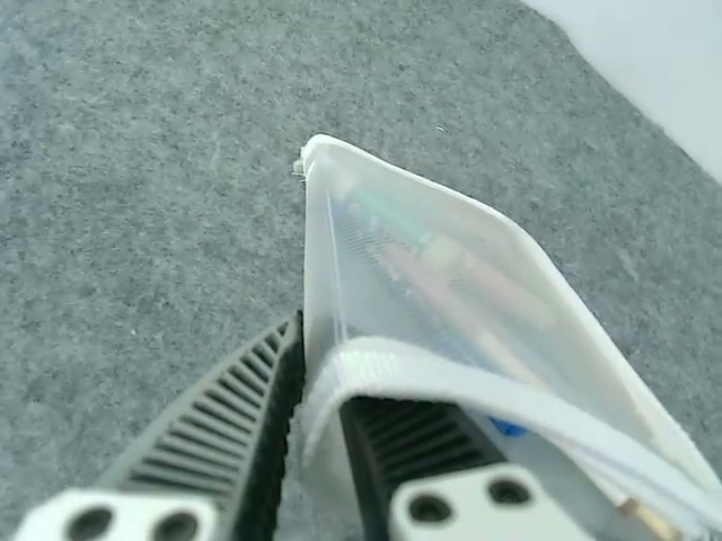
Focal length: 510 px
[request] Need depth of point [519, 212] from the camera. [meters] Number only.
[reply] 0.351
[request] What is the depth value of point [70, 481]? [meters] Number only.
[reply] 0.205
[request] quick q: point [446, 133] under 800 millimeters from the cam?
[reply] Yes
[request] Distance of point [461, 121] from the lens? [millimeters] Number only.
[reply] 360
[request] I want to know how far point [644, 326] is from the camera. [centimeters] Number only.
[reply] 35.1
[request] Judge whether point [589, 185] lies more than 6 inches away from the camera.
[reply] Yes
